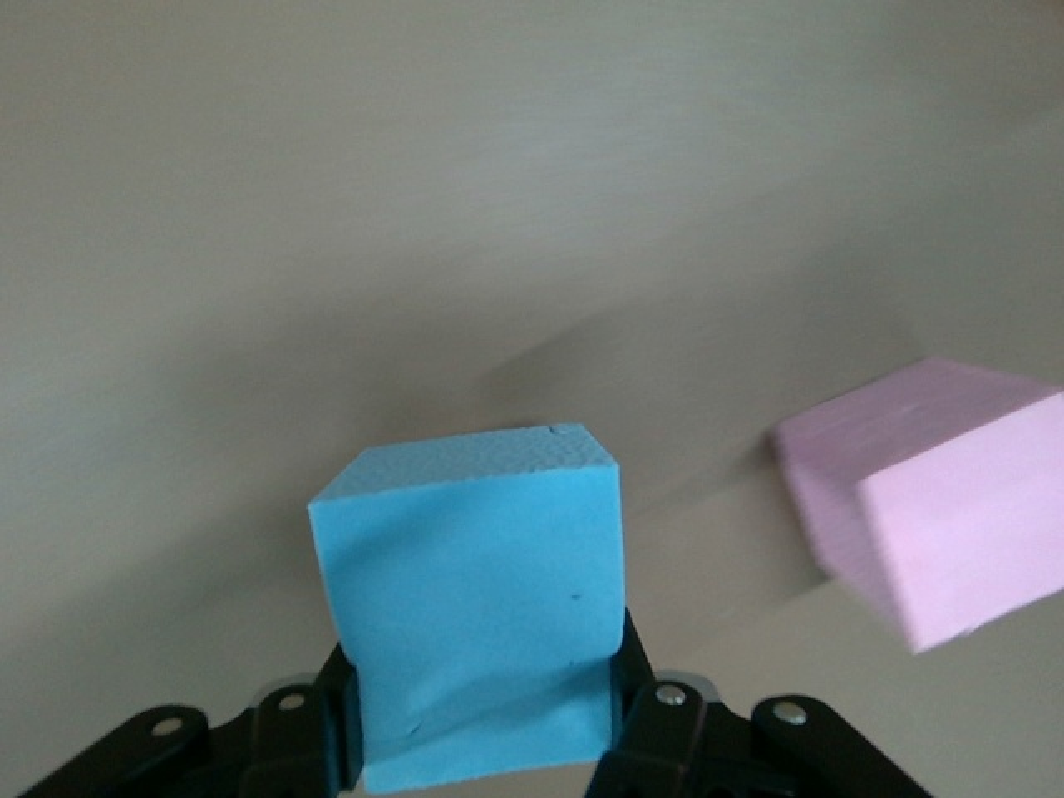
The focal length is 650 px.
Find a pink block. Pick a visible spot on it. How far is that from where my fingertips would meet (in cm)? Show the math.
Where the fingertips would meet: pixel (493, 635), depth ≈ 16.4 cm
Pink block: pixel (925, 474), depth ≈ 17.5 cm
Forward = object depth - fingertip depth = 17.5 - 16.4 = 1.1 cm
Right of the fingertips ≈ 11.8 cm
Down from the fingertips ≈ -4.0 cm
Total distance = √(forward² + right² + down²) = √(1.1² + 11.8² + (-4.0)²) = 12.5 cm
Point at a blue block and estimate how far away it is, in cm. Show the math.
Position in the image: (471, 549)
Edge pixels: (338, 627), (622, 581)
Span in the image = √((622 - 338)² + (627 - 581)²) = 288 px
Real span ≈ 5.5 cm
Depth = focal length × real span / span in the image = 650 × 5.5 / 288 = 12.4 cm
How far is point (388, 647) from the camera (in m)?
0.123
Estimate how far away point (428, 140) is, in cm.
19.9
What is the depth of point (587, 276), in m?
0.212
